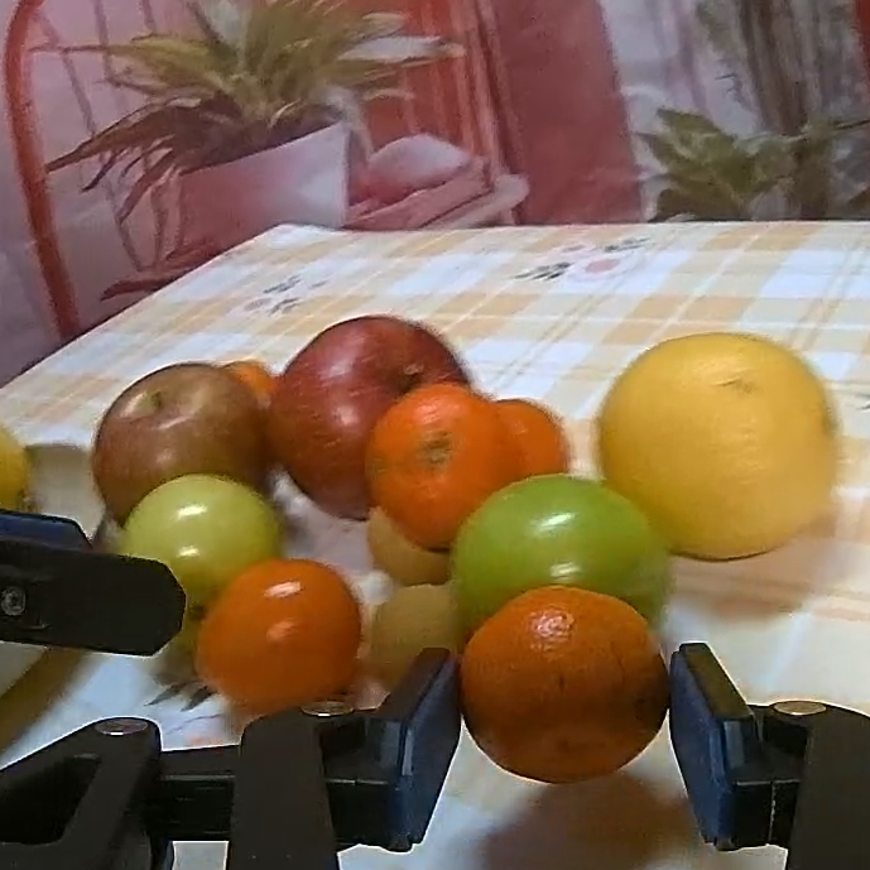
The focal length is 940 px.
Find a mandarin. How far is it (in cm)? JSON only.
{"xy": [565, 682], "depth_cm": 13.3}
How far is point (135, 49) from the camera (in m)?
0.636
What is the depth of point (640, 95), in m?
0.831
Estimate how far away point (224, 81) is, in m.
0.676
